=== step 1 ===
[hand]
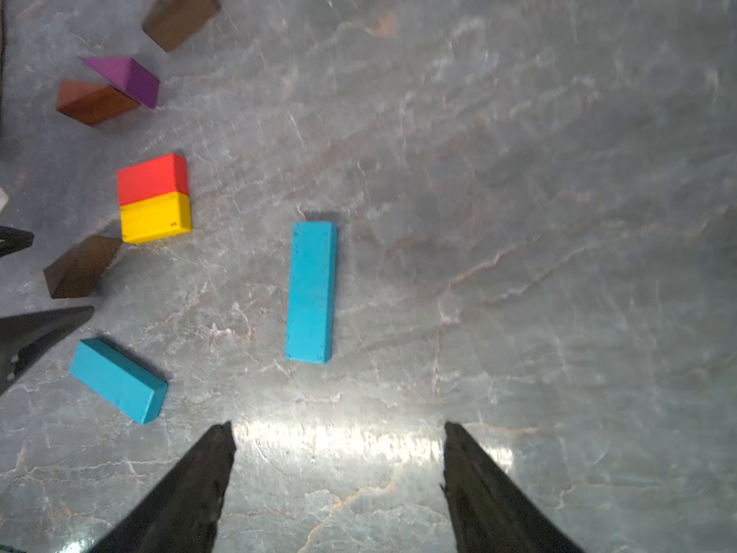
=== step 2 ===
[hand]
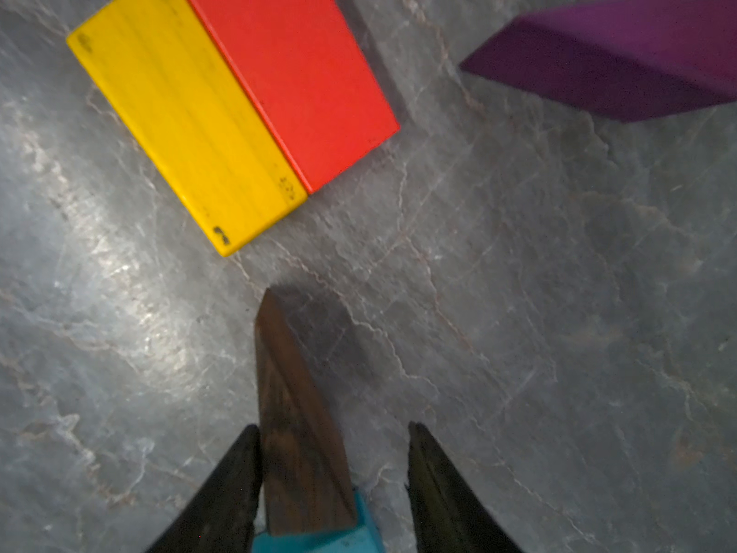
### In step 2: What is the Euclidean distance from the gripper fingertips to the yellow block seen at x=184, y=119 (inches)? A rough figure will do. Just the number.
4

